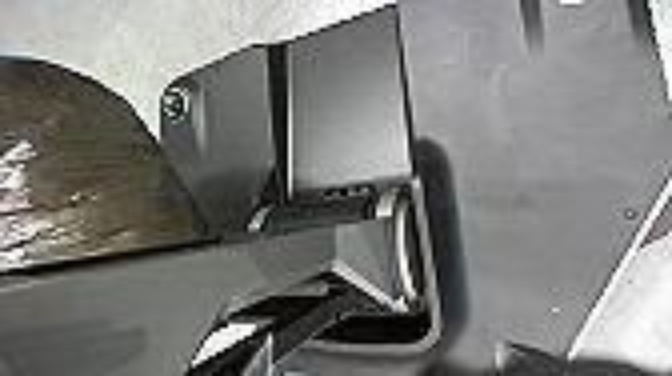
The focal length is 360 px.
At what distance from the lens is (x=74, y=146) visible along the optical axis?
0.877 ft

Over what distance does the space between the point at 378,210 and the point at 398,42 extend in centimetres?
24.0

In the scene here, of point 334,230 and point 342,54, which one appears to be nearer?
point 334,230

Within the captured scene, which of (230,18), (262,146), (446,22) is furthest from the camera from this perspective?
(230,18)

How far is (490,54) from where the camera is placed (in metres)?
0.379

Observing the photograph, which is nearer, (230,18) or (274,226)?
(274,226)

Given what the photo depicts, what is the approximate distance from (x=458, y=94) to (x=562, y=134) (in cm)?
10.8

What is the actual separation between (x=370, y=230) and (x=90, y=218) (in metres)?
0.212

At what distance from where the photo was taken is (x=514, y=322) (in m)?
0.351

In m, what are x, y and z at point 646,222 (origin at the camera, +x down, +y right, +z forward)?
(0.030, 0.270, 0.313)

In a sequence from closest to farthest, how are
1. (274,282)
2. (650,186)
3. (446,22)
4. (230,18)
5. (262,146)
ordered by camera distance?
(274,282), (650,186), (446,22), (262,146), (230,18)

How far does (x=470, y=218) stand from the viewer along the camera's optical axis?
37.1 centimetres

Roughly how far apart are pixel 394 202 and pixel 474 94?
14.8 cm

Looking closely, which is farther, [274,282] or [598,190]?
[598,190]

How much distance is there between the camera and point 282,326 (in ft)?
0.805

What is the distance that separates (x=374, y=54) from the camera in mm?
483

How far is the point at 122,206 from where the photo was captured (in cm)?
27.0

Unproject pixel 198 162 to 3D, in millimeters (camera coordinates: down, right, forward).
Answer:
(-40, -211, 557)

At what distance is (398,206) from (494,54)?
0.192 metres

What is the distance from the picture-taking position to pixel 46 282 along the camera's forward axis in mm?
130

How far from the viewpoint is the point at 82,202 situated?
10.15 inches

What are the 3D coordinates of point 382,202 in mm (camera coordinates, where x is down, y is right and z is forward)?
(14, 46, 355)

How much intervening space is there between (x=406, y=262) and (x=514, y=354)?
244 mm
